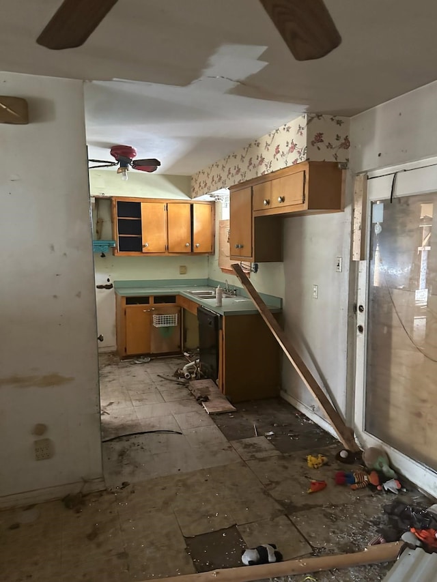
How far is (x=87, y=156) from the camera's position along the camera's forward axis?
7.82 ft

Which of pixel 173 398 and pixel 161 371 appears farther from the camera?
pixel 161 371

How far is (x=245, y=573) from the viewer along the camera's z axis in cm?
180

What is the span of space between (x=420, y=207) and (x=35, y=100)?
2.30 meters

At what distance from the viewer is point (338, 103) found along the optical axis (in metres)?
2.71

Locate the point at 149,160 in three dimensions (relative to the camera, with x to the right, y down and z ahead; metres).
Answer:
(-0.64, -1.21, 3.82)

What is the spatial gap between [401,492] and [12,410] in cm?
236

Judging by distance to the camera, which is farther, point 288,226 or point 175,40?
point 288,226

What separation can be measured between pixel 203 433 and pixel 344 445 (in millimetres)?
1084

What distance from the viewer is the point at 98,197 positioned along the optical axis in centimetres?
530

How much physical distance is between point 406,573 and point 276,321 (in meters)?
2.40

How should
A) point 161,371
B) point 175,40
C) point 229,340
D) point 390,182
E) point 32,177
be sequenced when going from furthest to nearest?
point 161,371, point 229,340, point 390,182, point 32,177, point 175,40

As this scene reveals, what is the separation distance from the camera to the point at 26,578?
6.13ft

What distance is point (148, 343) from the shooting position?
5375mm

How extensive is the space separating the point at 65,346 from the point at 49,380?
0.22m

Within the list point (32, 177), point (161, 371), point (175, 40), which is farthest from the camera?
point (161, 371)

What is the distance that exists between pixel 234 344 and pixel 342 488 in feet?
5.32

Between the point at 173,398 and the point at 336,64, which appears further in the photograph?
the point at 173,398

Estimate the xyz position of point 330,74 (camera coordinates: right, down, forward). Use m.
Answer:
(0.60, -1.17, 2.22)

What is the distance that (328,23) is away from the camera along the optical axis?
1.70 m

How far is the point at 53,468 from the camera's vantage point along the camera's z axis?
8.08ft

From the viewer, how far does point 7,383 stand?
2340 millimetres

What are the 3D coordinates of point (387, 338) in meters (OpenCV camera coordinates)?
(1.16, 0.33, 2.85)
